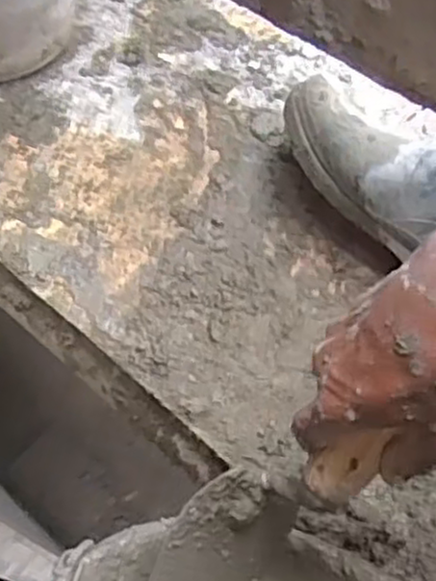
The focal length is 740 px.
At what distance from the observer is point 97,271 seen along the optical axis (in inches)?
24.05

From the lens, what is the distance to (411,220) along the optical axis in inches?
21.87

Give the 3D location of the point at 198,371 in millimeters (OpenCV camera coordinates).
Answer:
(-15, 62, 566)

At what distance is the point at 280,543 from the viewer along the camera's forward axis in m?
0.478

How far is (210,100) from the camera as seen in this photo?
0.692 m

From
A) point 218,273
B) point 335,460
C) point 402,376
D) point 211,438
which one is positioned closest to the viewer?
point 402,376

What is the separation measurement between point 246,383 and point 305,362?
48mm

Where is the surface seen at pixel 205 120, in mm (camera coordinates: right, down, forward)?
(-12, -159, 685)

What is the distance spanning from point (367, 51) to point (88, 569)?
3.313ft

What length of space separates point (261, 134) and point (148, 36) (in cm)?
16.7

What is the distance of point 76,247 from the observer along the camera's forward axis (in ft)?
2.030

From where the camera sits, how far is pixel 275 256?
620mm

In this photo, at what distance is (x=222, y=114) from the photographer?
2.243 feet

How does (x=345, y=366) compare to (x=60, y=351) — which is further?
(x=60, y=351)

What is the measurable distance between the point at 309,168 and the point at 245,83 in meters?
0.158

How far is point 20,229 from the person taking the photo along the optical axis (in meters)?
0.628

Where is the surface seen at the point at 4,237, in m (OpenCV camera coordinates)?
(-0.184, -0.046, 0.624)

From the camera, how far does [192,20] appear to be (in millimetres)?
738

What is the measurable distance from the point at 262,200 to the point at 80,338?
0.642ft

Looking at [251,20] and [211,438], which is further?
[251,20]

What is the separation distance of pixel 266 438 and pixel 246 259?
0.490ft

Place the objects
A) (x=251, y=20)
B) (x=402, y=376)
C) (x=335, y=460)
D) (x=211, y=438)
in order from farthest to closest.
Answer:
(x=251, y=20) > (x=211, y=438) > (x=335, y=460) > (x=402, y=376)
